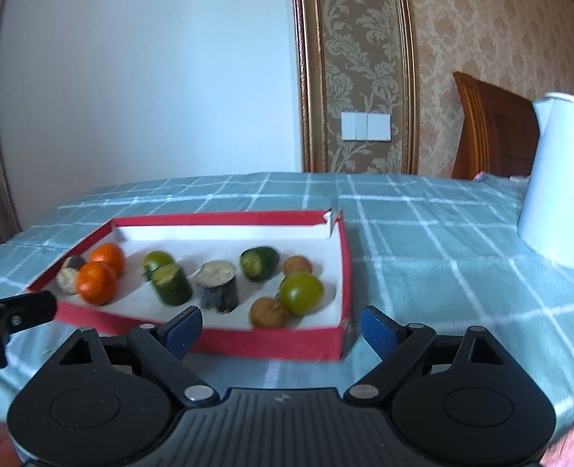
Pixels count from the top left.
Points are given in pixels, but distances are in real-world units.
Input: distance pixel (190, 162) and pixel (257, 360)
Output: 82.5 cm
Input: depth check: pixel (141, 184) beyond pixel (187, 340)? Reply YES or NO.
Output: YES
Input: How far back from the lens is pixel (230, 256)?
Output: 30.6 cm
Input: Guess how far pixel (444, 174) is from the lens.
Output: 99.4 cm
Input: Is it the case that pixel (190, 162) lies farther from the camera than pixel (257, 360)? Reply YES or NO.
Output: YES
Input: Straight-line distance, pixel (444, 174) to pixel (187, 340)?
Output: 115.4 cm
